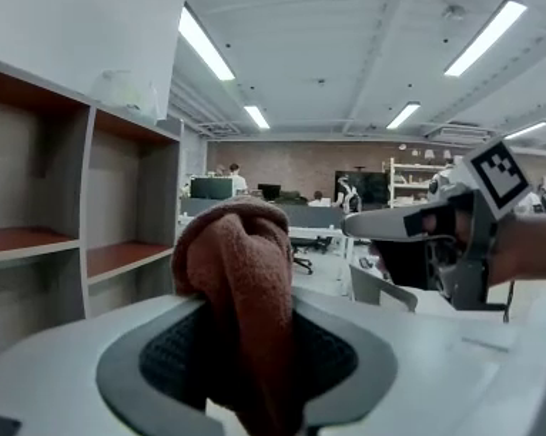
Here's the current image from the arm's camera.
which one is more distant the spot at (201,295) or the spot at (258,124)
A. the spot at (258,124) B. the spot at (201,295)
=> A.
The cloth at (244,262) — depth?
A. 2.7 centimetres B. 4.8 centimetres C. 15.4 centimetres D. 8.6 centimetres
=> D.
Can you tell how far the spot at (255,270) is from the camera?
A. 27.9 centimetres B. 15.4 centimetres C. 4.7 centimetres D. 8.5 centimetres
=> D.
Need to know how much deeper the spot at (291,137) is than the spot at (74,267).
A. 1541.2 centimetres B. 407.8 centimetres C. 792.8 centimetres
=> B.
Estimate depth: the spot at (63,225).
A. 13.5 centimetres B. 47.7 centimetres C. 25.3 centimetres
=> C.
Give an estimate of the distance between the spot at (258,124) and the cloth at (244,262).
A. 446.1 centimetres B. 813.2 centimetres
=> A.
